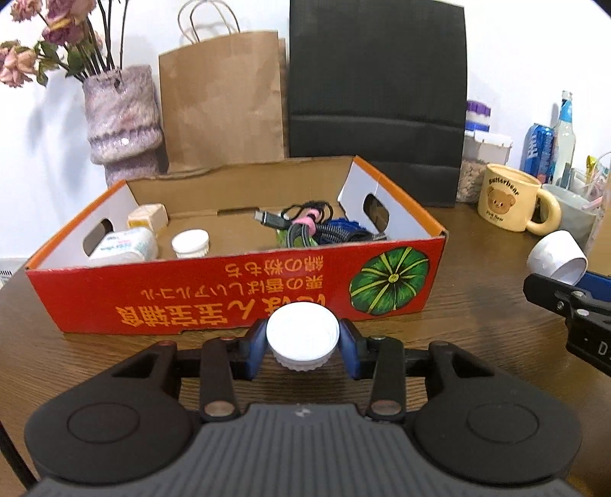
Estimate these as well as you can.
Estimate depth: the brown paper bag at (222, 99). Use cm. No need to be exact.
37 centimetres.

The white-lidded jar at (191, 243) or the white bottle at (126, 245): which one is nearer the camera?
The white bottle.

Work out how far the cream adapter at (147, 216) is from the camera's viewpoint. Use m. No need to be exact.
0.31 metres.

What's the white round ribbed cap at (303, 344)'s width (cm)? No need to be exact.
3 centimetres.

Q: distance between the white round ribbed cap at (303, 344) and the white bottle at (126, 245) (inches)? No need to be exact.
8 inches.

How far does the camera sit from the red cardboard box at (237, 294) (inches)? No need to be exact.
7 inches.

